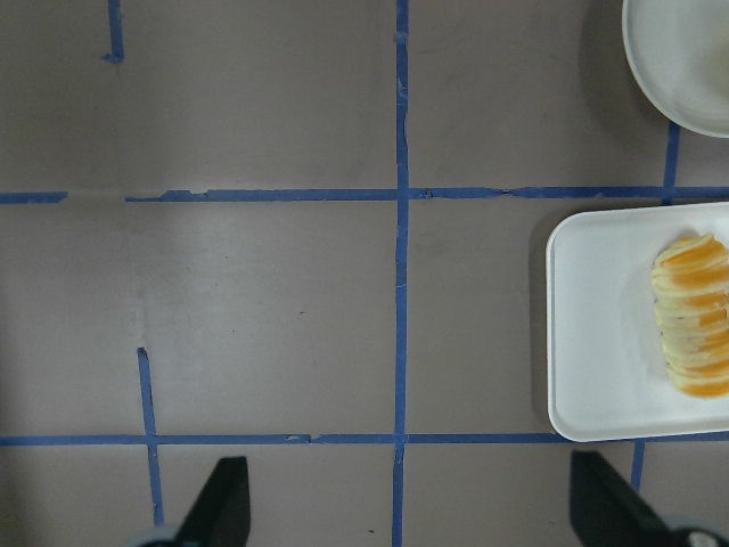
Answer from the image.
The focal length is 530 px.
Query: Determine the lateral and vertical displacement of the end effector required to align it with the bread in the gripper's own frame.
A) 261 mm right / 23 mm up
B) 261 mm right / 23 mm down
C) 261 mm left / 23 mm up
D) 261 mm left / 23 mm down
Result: A
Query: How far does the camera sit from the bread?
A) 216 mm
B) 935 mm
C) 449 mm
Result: C
